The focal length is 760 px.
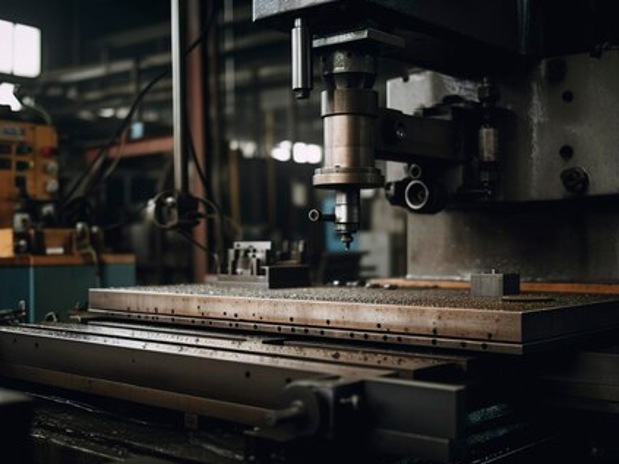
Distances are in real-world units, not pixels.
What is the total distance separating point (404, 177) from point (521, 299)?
54 centimetres

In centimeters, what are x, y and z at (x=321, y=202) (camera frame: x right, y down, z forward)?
(12, -31, 812)

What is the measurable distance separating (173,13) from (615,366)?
1079 mm

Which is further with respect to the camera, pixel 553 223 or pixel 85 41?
pixel 85 41

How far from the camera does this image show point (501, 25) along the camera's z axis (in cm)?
152

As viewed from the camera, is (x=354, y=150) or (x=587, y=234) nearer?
(x=354, y=150)

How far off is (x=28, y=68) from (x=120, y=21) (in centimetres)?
151

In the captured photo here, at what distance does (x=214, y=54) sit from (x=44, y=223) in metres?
1.19

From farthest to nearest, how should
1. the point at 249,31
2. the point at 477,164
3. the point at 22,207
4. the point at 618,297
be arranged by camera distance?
the point at 249,31
the point at 22,207
the point at 477,164
the point at 618,297

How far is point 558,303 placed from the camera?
3.51 ft

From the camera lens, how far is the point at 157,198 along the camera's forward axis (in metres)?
1.61

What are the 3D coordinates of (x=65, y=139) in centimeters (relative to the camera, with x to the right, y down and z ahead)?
(-146, -55, 450)

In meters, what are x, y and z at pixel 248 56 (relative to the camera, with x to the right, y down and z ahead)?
(-0.69, -1.96, 8.49)

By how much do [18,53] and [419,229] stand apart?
679cm

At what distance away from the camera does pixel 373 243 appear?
23.6 ft

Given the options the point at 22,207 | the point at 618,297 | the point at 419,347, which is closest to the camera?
the point at 419,347

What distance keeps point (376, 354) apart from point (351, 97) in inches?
17.7

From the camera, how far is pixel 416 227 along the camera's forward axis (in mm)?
1863

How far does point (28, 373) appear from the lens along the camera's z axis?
1.20 metres

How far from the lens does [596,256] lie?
1.59m

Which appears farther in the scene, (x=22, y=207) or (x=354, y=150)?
(x=22, y=207)

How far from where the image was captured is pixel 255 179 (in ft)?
19.9

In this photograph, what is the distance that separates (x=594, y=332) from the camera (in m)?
1.07
